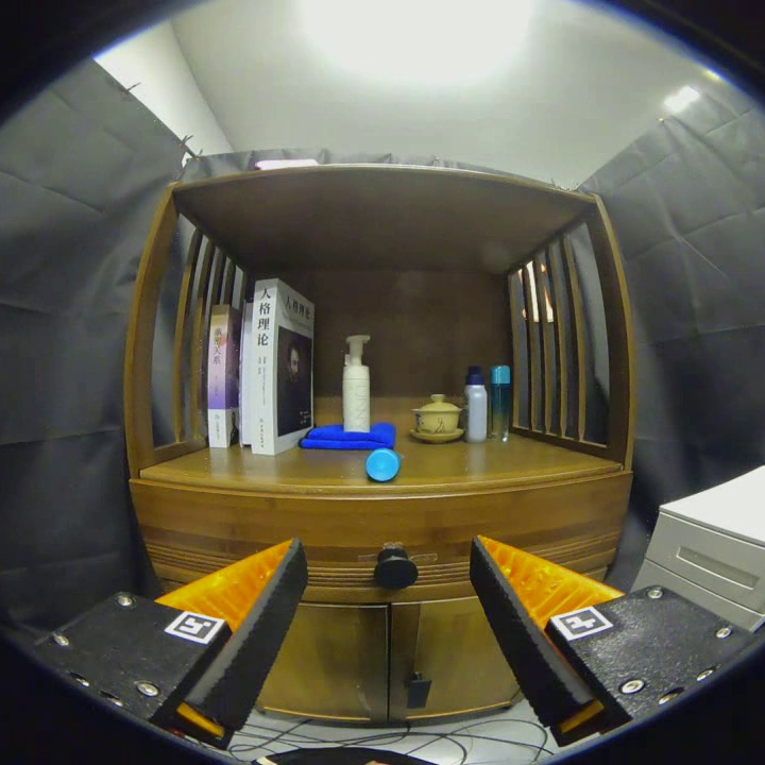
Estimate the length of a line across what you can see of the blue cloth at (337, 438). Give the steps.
Actual size ≈ 13.8 cm
Edge pixels: (302, 440), (394, 435)
Apparent size = √((394 − 302)² + (440 − 435)²) = 92 px
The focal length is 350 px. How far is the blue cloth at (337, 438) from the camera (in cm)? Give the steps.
Depth = focal length × actual size ÷ apparent size = 350 × 13.8 ÷ 92 = 52.5 cm
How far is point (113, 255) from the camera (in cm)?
78.3
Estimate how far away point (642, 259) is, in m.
0.925
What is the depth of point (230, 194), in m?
0.342
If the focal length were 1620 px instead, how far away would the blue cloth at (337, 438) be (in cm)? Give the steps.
Depth = focal length × actual size ÷ apparent size = 1620 × 13.8 ÷ 92 = 243.0 cm
